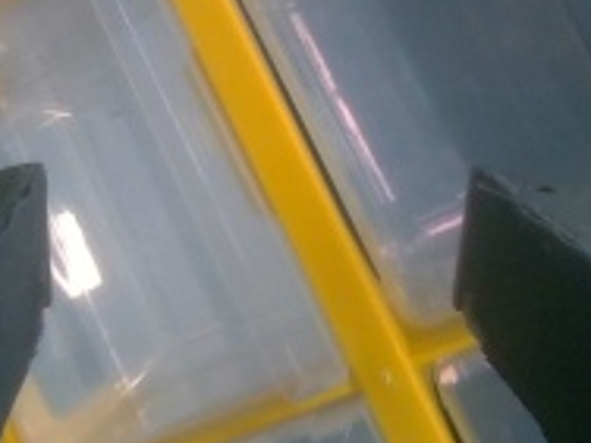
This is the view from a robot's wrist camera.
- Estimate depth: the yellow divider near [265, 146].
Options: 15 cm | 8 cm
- 15 cm
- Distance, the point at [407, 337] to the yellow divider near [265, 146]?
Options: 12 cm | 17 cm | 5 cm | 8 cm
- 5 cm
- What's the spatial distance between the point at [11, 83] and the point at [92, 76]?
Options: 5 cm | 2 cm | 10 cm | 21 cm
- 2 cm
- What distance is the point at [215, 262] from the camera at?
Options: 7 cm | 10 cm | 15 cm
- 15 cm
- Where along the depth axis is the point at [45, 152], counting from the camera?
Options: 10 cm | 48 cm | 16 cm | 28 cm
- 16 cm
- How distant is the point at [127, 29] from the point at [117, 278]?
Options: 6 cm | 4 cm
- 6 cm
